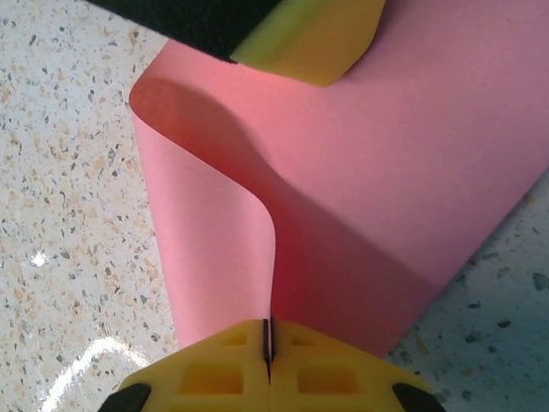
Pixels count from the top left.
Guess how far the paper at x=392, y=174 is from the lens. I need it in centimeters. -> 9 cm, roughly.
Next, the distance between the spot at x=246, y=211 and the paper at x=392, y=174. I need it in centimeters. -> Around 4 cm.
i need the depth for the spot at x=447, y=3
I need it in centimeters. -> Looks like 8 cm.
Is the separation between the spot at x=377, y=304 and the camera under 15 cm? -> yes
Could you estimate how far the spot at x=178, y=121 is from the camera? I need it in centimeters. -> 11 cm, roughly.
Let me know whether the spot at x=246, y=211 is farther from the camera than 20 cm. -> no
